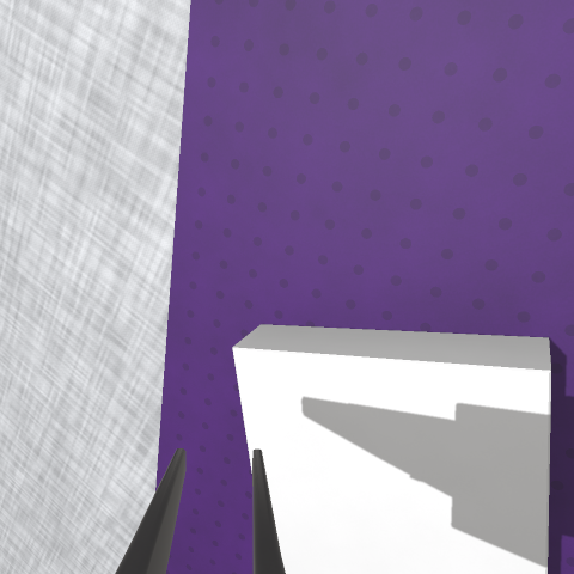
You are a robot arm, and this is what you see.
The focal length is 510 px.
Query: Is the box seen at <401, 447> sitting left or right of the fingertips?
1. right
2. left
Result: 1.
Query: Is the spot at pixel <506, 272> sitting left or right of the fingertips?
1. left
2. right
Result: 2.
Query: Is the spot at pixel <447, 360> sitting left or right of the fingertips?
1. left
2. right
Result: 2.
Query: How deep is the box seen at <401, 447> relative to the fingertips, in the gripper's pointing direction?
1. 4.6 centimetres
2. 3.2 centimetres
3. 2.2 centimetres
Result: 1.
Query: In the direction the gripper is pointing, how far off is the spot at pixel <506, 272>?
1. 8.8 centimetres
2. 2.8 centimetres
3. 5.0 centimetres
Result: 3.
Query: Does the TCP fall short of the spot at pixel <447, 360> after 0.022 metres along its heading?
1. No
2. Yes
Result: 2.
